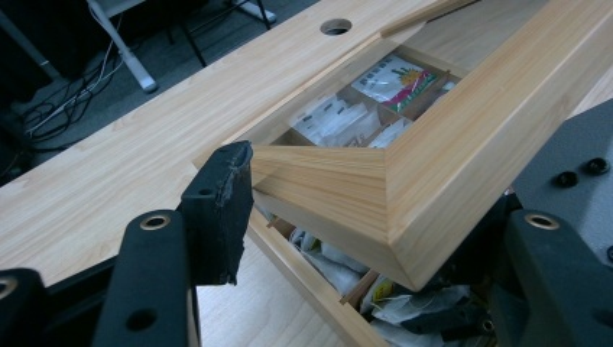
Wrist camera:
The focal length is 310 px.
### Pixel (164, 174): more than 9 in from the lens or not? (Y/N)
Y

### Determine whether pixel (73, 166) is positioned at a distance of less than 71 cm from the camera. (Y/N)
Y

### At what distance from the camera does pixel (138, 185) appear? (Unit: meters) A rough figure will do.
0.35

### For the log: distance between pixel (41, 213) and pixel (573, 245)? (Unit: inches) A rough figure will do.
18

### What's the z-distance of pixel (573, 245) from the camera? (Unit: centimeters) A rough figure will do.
6

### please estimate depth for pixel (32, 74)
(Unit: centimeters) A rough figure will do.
170

